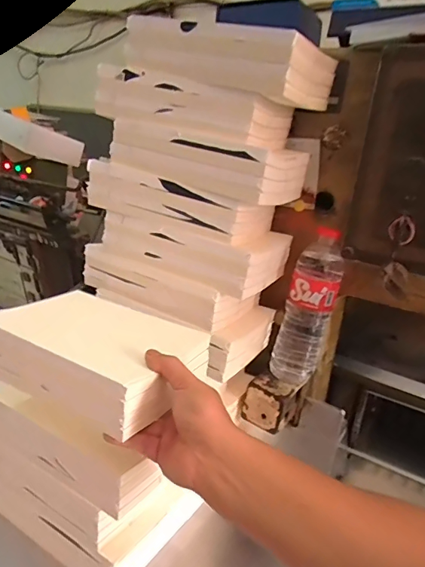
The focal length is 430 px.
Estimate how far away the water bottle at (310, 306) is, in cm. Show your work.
Endpoints: (331, 228), (288, 385)
Real size ≈ 23.6 cm
Size in the image = sqrt((331 - 288)^2 + (385 - 228)^2) = 163 px
Depth = focal length * real size / size in the image = 430 * 23.6 / 163 = 62.3 cm
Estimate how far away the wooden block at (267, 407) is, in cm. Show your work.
Endpoints: (274, 377), (250, 424)
Real size ≈ 7.6 cm
Size in the image = sqrt((274 - 250)^2 + (424 - 377)^2) = 53 px
Depth = focal length * real size / size in the image = 430 * 7.6 / 53 = 61.7 cm
